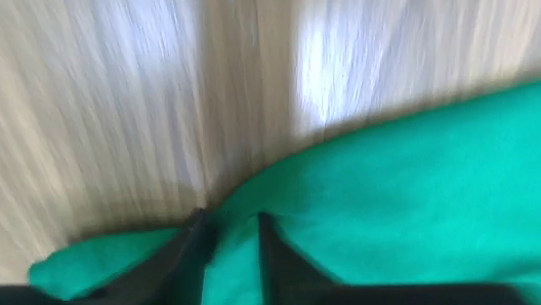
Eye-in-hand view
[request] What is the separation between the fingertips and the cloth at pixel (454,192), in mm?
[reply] Roughly 80 mm
